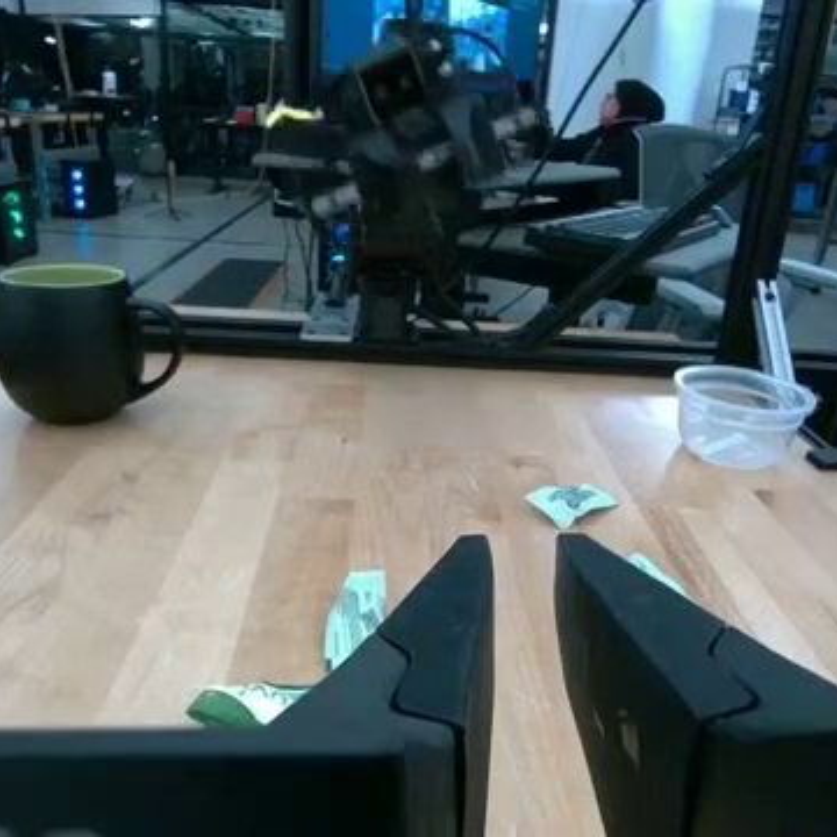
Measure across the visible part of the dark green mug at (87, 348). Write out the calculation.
Physical span ≈ 11.9 cm
Edge pixels: (87, 263), (87, 421)
Span in the image = 421 − 263 = 158 px
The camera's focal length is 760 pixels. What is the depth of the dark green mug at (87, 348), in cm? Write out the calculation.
Distance from the camera = focal length × physical span / span in the image = 760 × 11.9 / 158 = 57.2 cm
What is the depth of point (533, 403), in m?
0.671
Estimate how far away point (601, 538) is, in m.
0.464
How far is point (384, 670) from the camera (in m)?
0.067
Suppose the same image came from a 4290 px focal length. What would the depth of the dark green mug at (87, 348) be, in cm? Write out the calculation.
Distance from the camera = focal length × physical span / span in the image = 4290 × 11.9 / 158 = 323.1 cm
